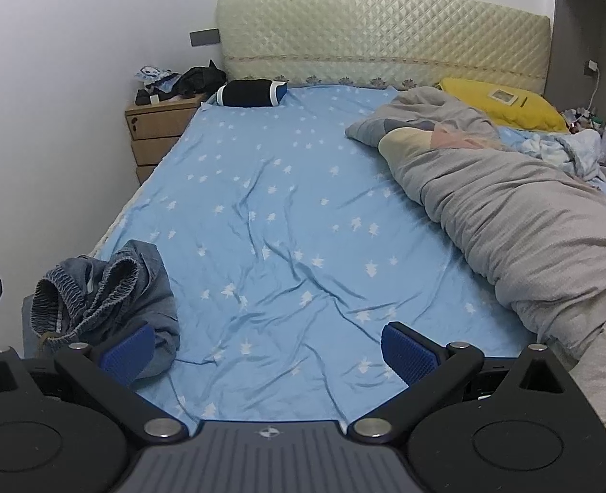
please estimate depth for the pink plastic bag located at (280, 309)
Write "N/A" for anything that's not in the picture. N/A
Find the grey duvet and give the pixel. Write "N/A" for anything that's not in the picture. (537, 230)
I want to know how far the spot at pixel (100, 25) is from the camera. 1.17 meters
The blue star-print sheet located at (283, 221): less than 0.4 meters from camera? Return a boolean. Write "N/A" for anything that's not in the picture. false
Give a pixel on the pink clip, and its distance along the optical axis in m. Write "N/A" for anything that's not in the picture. N/A
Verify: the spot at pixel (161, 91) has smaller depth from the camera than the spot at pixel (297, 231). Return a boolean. false
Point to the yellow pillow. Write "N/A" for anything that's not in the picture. (508, 108)
